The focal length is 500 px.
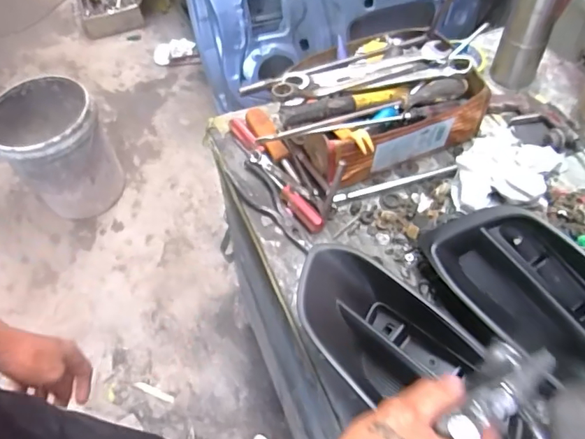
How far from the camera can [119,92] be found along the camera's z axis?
194.2 centimetres

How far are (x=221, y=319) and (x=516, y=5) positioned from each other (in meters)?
1.044

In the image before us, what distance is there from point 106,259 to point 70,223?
0.184 meters

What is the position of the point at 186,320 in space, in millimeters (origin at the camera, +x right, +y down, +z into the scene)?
(-296, 284, 1402)

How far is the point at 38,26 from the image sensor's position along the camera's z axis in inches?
84.84

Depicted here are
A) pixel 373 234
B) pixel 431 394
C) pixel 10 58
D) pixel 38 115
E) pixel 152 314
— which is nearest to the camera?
pixel 431 394

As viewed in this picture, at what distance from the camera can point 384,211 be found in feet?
2.208

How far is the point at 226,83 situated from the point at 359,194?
3.798ft

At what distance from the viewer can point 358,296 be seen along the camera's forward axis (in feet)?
1.794

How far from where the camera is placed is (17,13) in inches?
88.01

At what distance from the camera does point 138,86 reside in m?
1.954

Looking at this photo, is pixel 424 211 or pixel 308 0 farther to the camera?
pixel 308 0

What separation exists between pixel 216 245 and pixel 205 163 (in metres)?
0.303

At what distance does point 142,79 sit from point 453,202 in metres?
1.623

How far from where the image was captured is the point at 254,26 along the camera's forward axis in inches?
62.98

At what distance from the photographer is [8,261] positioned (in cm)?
161.6

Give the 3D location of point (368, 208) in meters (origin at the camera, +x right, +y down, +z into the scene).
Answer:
(0.105, -0.015, 0.683)

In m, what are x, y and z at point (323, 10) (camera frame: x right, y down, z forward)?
(0.096, -0.649, 1.543)

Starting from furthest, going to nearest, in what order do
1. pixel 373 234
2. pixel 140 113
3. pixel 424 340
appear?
pixel 140 113, pixel 373 234, pixel 424 340

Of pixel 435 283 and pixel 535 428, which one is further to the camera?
pixel 435 283

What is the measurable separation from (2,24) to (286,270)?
2220 millimetres

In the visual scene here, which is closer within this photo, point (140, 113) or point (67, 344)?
point (67, 344)

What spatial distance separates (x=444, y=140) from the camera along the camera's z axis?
70.6cm
